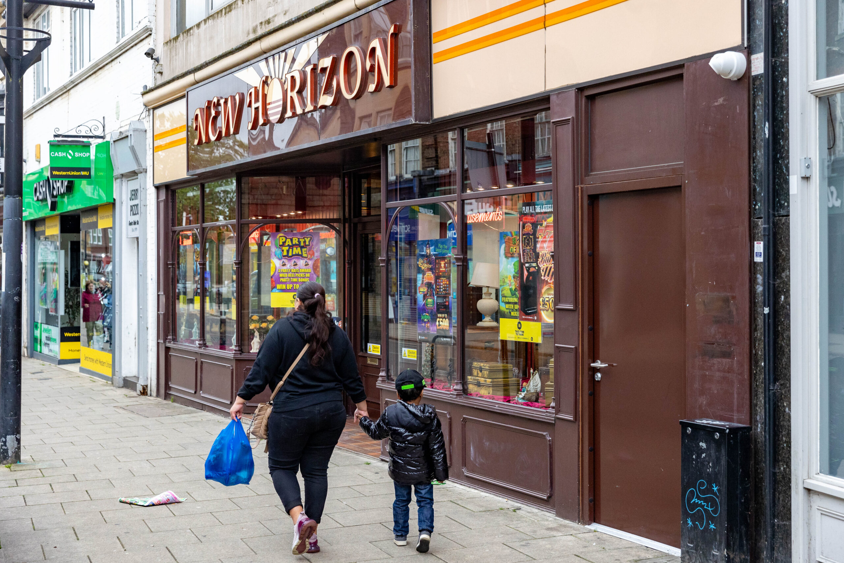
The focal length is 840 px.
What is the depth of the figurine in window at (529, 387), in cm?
685.5
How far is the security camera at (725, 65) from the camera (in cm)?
498.4
